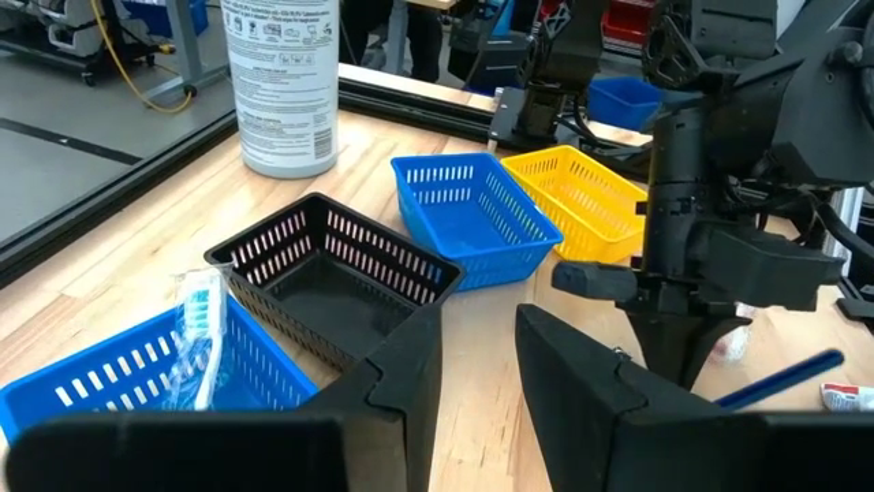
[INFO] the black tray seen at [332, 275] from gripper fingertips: 29.0 centimetres
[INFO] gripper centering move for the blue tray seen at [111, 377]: 19.4 centimetres to the left, 9.4 centimetres down
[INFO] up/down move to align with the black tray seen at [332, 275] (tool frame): 9.5 centimetres down
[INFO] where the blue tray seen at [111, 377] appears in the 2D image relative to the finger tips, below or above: below
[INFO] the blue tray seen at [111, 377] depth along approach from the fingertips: 10.7 centimetres
